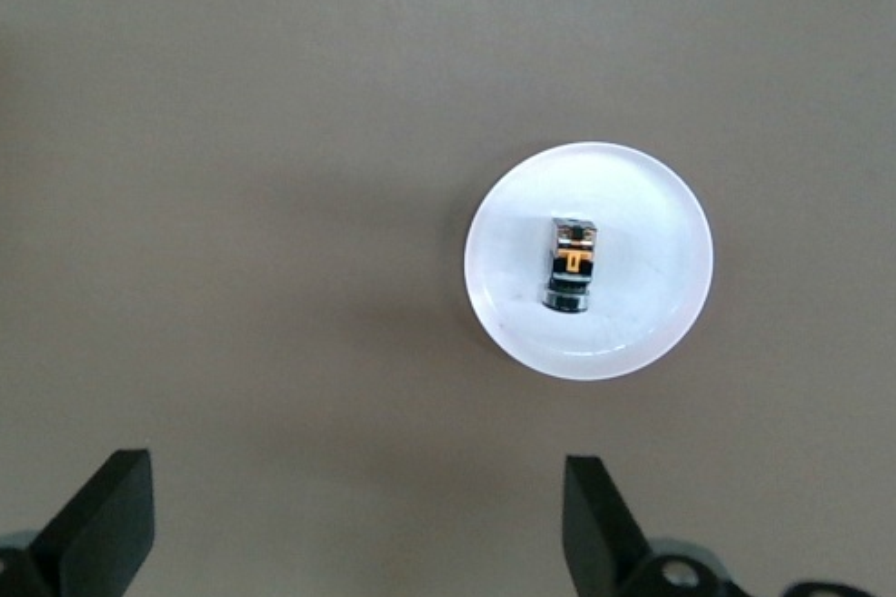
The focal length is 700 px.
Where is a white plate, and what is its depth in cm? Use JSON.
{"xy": [653, 242], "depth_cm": 53.7}
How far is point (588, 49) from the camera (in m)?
0.519
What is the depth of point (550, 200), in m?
0.536
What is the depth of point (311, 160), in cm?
55.1
